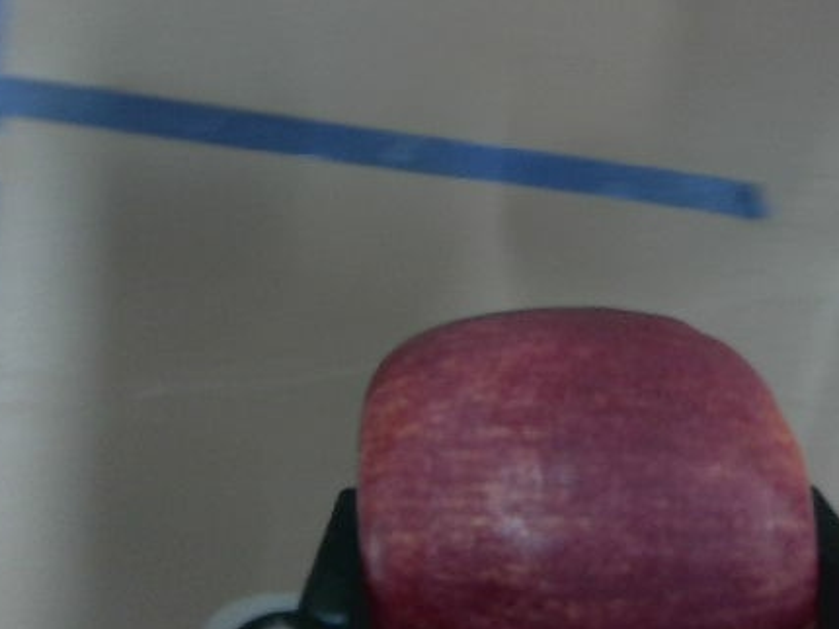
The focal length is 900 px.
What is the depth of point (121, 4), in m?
0.22
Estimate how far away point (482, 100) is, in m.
0.24
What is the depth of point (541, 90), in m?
0.24
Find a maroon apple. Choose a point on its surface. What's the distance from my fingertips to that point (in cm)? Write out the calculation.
Where the fingertips would meet: at (576, 527), depth: about 16.0 cm
Maroon apple: at (586, 491), depth: about 13.2 cm
Ahead = object depth - fingertip depth = 13.2 - 16.0 = -2.8 cm
Right of the fingertips: about -0.1 cm
Down from the fingertips: about -1.6 cm
Straight-line distance = sqrt(ahead^2 + right^2 + down^2) = sqrt((-2.8)^2 + (-0.1)^2 + (-1.6)^2) = 3.2 cm
